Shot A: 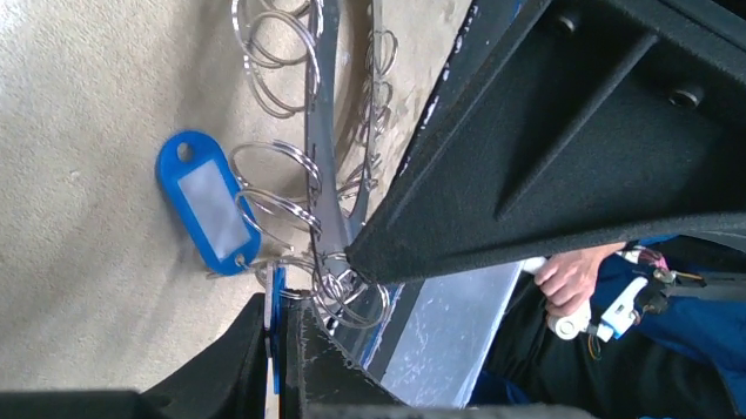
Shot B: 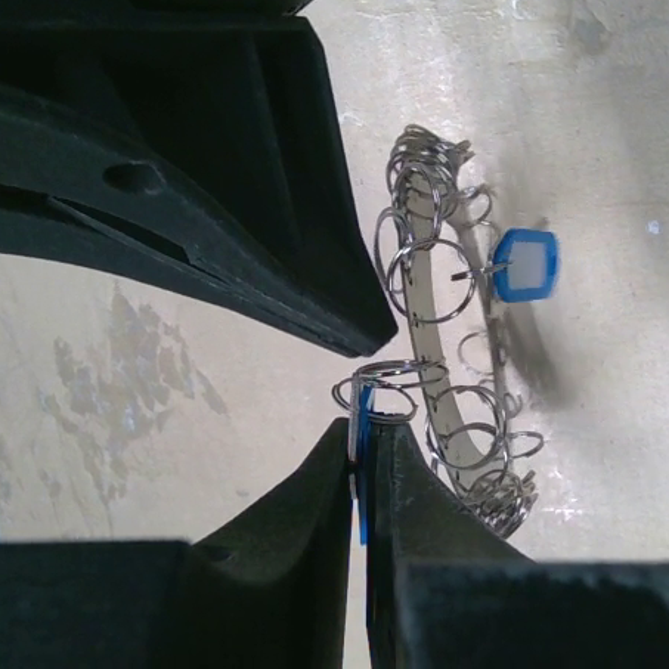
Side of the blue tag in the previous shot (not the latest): left.
